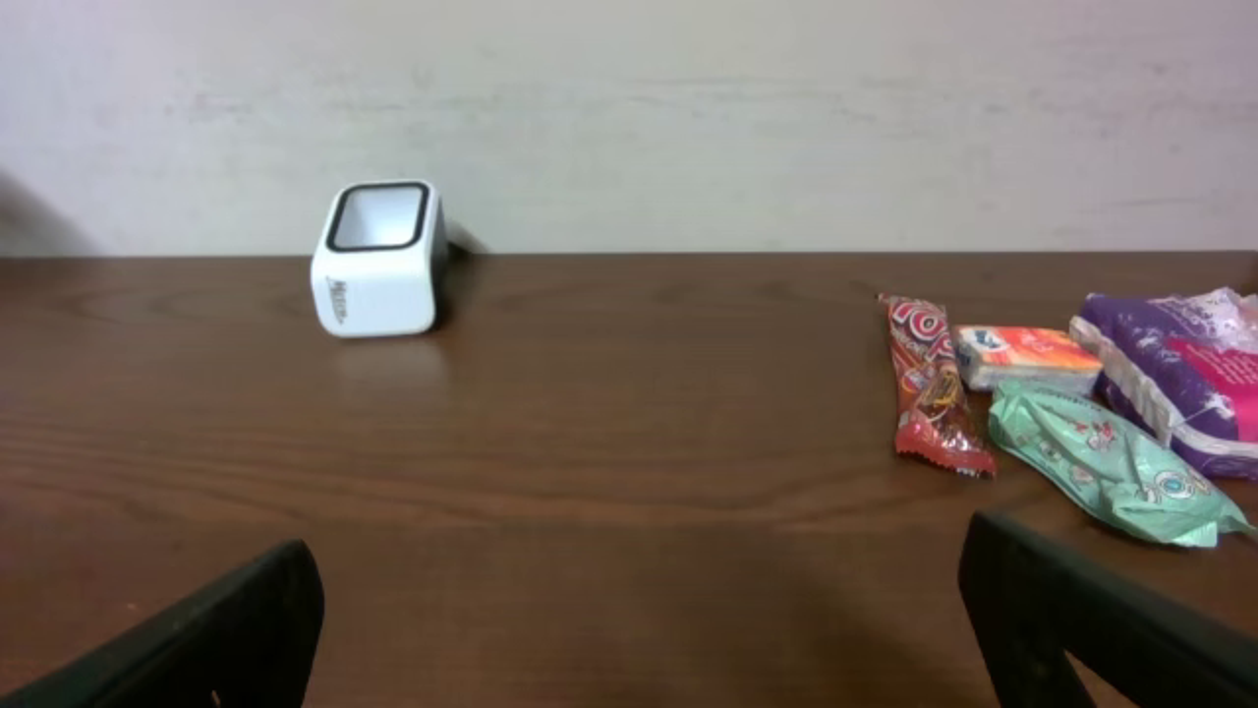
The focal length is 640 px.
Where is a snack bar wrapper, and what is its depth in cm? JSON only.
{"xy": [936, 435], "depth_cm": 34.3}
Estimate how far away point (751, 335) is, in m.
0.477
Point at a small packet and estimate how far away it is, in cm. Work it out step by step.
Location: (1125, 478)
Edges: (1088, 512), (1143, 433)
Apparent size = √((1143 - 1088)² + (512 - 433)²) = 96 px
Real size ≈ 4.6 cm
Depth = focal length × real size / apparent size = 640 × 4.6 / 96 = 30.7 cm
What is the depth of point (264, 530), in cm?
32.3
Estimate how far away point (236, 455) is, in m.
0.374
